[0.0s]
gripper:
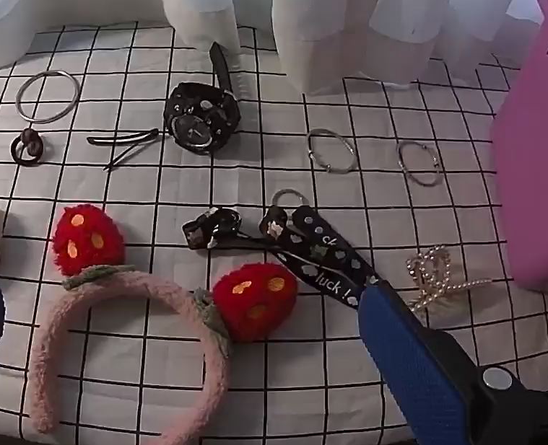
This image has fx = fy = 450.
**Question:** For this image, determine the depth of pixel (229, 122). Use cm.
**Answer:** 38.3 cm.

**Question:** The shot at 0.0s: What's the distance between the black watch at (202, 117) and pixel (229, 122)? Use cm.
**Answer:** 2.9 cm.

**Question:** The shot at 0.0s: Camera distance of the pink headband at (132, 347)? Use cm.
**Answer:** 32.5 cm.

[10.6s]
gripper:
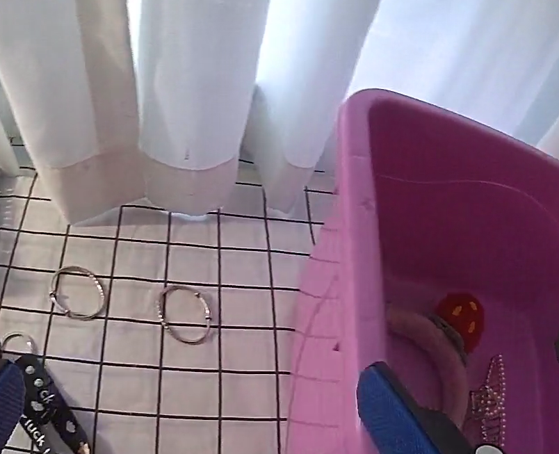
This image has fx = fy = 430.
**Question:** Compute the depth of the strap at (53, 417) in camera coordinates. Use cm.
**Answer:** 25.1 cm.

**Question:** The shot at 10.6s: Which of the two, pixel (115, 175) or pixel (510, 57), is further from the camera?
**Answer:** Pixel (115, 175).

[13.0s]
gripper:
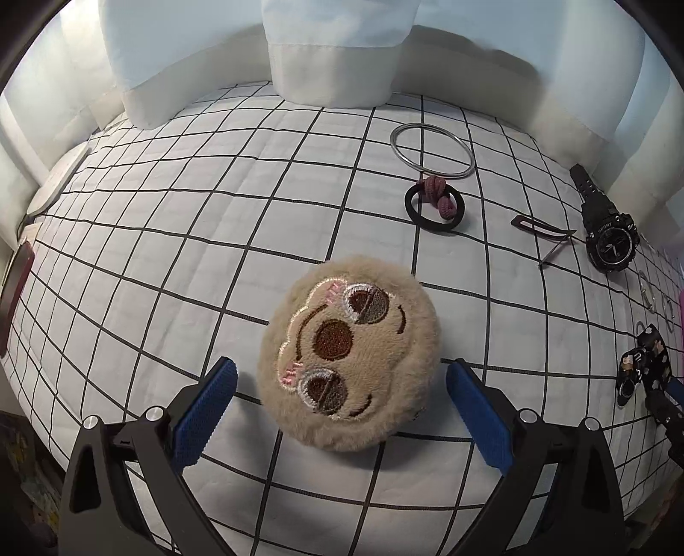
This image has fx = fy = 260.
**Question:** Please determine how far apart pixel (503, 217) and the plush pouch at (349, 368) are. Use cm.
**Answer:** 15.6 cm.

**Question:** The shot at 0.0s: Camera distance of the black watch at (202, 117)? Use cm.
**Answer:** 36.3 cm.

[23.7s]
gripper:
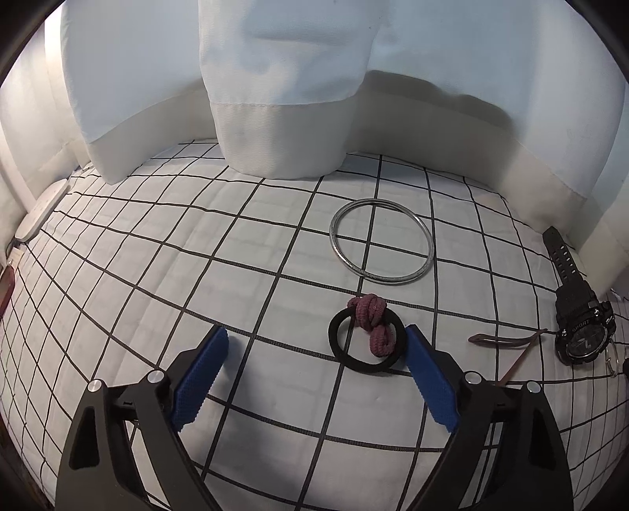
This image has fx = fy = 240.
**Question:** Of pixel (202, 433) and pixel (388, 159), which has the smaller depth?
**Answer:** Pixel (202, 433).

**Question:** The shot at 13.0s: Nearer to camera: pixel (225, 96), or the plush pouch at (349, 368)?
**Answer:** The plush pouch at (349, 368).

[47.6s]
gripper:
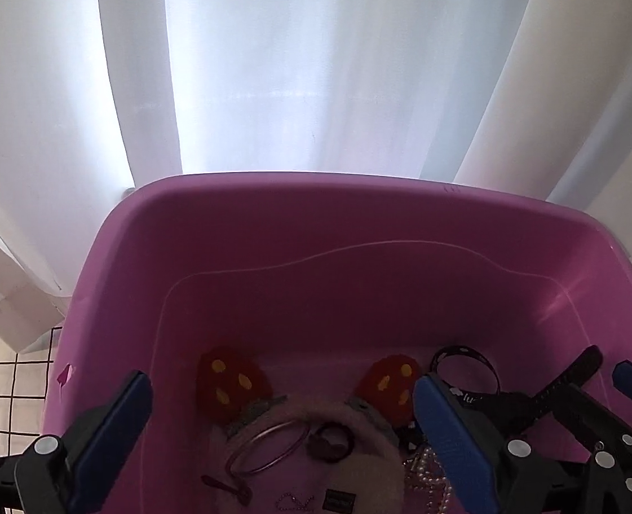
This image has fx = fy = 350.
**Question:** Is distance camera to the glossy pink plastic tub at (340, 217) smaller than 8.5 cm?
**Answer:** No.

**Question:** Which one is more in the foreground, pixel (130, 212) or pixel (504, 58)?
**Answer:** Pixel (130, 212).

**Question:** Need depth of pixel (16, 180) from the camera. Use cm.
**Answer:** 15.3 cm.

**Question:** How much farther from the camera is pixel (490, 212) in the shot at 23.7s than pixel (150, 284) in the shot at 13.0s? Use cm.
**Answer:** 4.4 cm.

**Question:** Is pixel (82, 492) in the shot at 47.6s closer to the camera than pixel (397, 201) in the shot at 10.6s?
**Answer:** Yes.

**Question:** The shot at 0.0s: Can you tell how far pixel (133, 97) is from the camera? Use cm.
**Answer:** 42.2 cm.

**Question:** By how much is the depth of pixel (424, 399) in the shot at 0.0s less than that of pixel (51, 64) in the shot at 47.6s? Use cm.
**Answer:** 5.0 cm.

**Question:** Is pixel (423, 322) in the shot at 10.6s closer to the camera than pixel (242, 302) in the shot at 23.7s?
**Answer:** No.

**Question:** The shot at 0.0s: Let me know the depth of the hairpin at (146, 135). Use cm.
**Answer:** 40.1 cm.

